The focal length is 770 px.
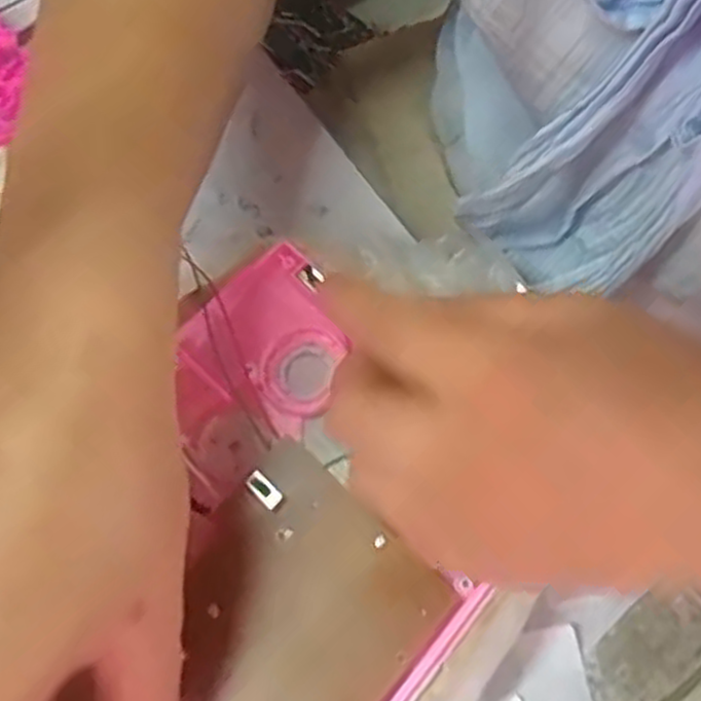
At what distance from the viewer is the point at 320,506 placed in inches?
10.45

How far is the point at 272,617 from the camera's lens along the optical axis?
0.847 feet

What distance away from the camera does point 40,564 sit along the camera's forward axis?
189mm

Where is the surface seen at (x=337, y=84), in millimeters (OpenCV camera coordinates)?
(-7, -154, 424)

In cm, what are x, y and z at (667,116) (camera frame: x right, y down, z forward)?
(9.7, -7.1, 21.7)

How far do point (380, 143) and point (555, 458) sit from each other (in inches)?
9.93

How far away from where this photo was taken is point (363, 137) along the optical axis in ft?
1.325

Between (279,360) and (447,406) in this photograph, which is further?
(279,360)

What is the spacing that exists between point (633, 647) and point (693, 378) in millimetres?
124

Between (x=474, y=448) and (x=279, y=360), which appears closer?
(x=474, y=448)

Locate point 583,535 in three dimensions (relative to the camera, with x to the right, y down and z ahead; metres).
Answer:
(0.060, 0.045, 0.205)

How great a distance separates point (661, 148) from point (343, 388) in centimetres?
12.3

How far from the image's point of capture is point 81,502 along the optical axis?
0.192 m

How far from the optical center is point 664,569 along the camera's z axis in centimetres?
20.6

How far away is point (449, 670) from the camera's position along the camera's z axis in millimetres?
247

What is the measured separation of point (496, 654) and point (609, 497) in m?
0.078

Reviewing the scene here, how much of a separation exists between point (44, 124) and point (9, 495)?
0.099 m

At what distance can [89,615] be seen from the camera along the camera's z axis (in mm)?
195

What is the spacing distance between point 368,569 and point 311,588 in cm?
1.8

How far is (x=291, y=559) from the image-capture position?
262 mm
